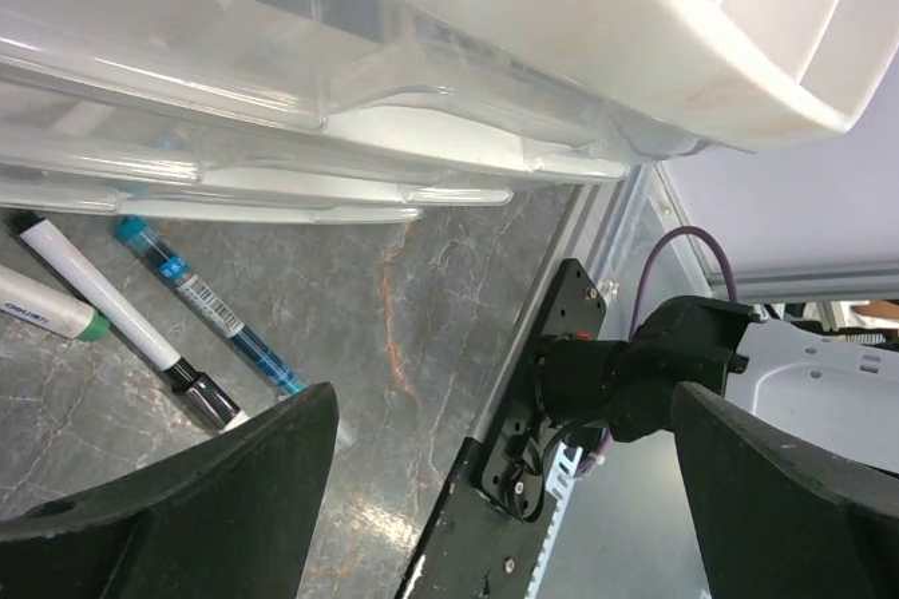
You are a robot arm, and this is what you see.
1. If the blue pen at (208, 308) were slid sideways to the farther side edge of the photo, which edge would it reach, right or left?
right
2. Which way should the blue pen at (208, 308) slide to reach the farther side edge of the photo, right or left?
right
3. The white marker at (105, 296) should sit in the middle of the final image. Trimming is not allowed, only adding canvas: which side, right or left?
left
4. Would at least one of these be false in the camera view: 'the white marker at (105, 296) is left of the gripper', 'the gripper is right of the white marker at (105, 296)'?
no
